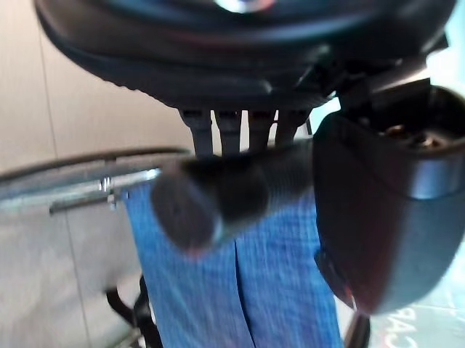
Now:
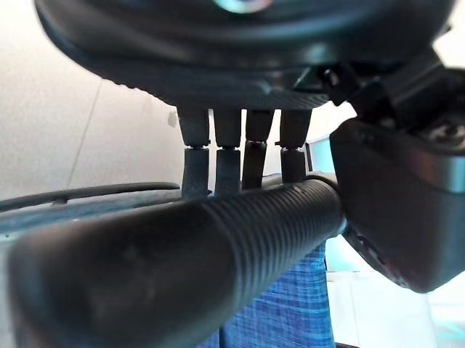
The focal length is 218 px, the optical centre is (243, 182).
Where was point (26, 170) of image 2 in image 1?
[7, 151]
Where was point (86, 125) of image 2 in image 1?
[45, 83]
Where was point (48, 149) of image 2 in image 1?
[18, 123]
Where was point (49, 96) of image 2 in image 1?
out of view
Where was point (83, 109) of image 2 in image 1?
[32, 63]
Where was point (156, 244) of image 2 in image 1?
on the gripper
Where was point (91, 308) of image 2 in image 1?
on the gripper
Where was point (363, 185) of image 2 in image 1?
on the gripper
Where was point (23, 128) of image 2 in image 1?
out of view
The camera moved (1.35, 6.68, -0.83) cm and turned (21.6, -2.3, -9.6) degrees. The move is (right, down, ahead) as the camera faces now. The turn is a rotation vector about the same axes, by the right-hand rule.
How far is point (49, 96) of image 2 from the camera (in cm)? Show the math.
Same point in image 1: out of view, so can't triangulate
Estimated depth ≈ 62.5 cm
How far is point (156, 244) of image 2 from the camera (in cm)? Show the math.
Same point in image 1: it moves with the camera, so can't triangulate
Estimated depth ≈ 4.2 cm
